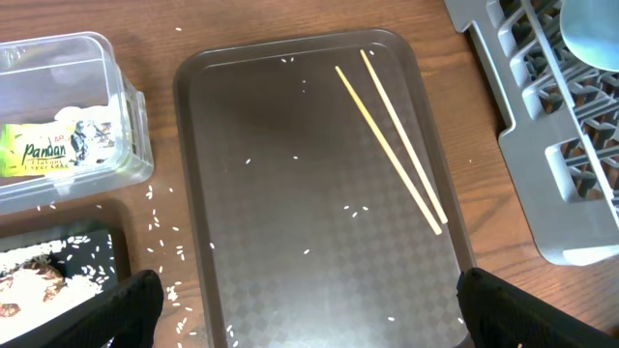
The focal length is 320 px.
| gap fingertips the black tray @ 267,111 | 0.310 metres |
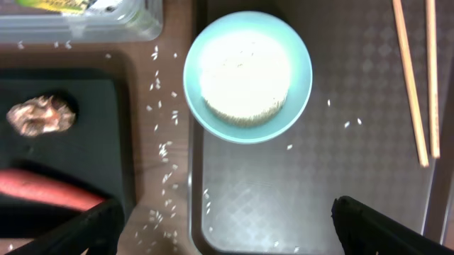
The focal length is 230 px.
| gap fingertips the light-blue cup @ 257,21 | 0.178 metres |
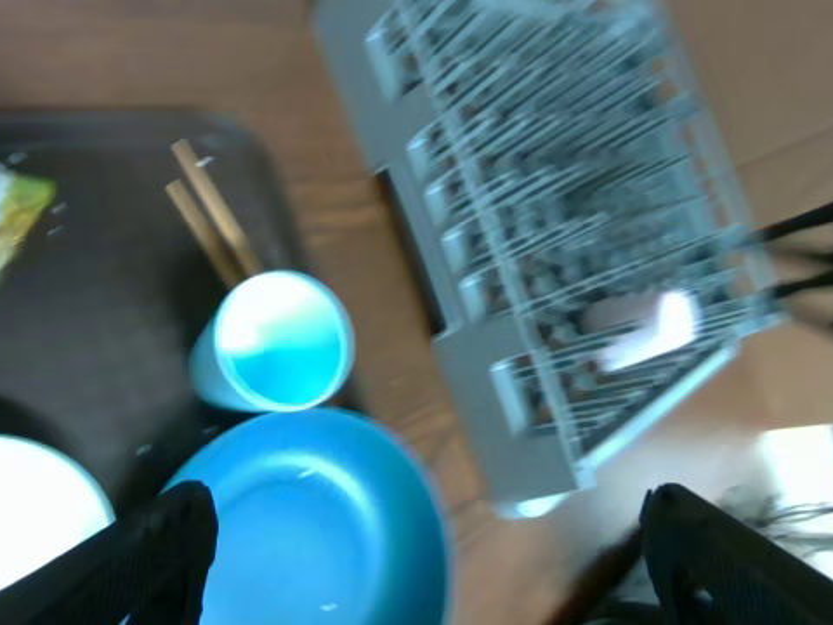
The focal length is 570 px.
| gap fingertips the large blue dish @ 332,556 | 0.315 metres |
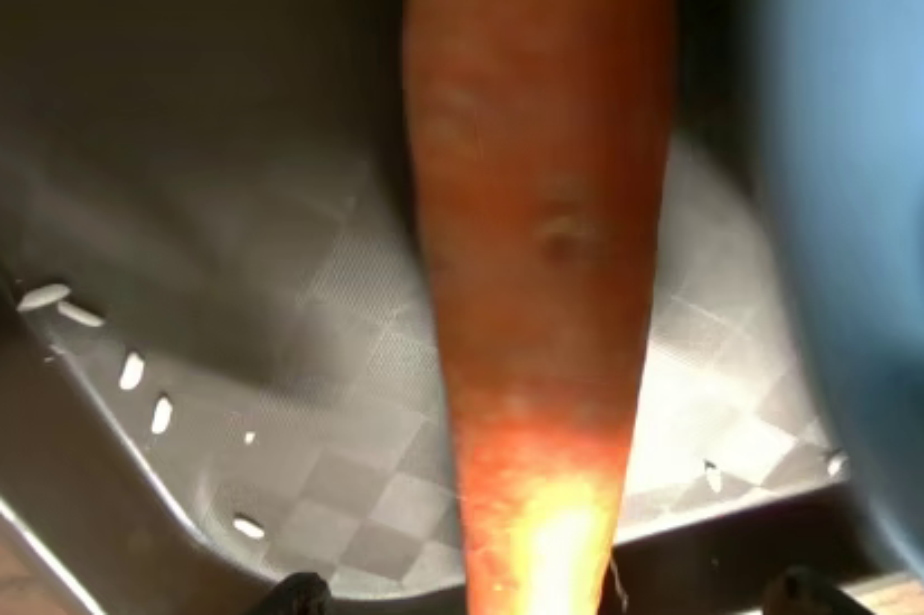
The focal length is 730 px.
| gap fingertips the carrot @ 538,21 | 0.070 metres |
